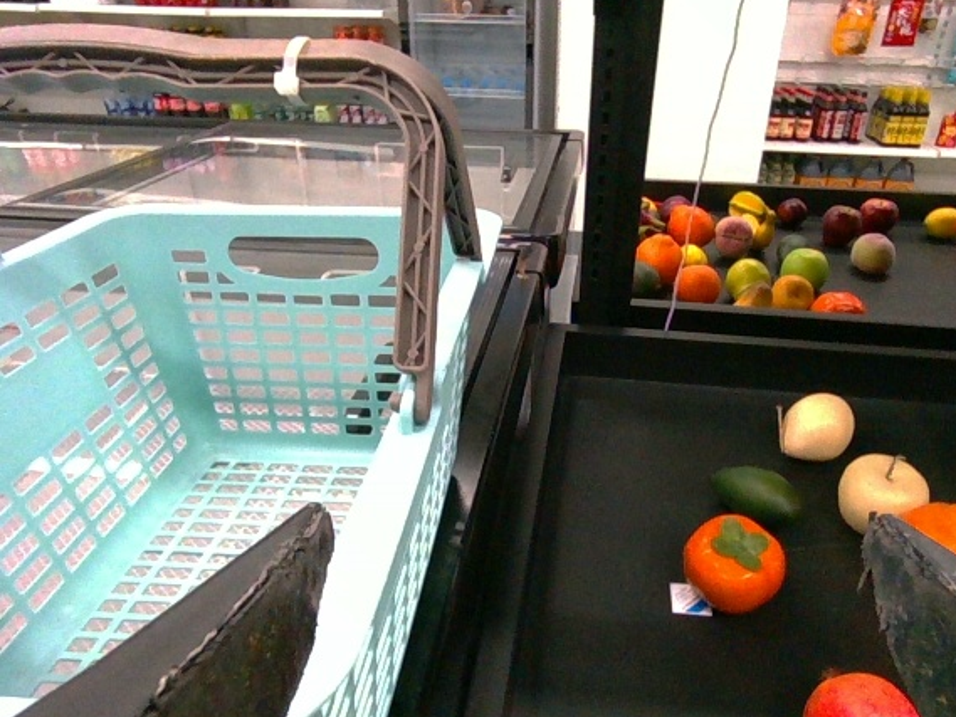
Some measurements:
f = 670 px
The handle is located 273 millimeters from the end effector's fingertips.
